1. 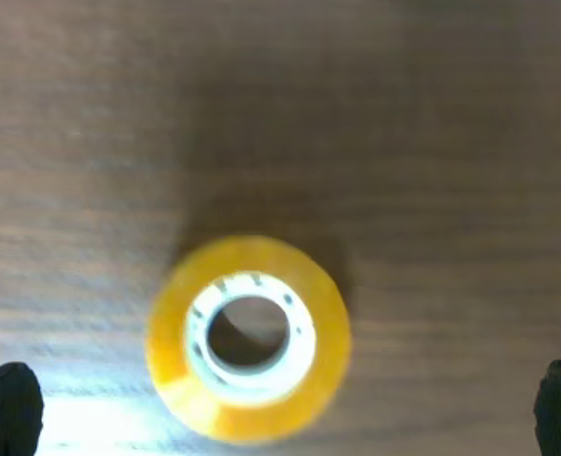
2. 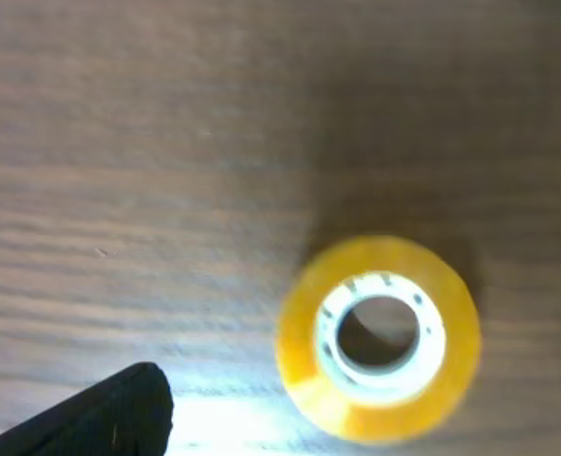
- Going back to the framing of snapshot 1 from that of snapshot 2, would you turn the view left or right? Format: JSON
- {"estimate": "right"}
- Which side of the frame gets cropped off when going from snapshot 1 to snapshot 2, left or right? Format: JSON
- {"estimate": "right"}
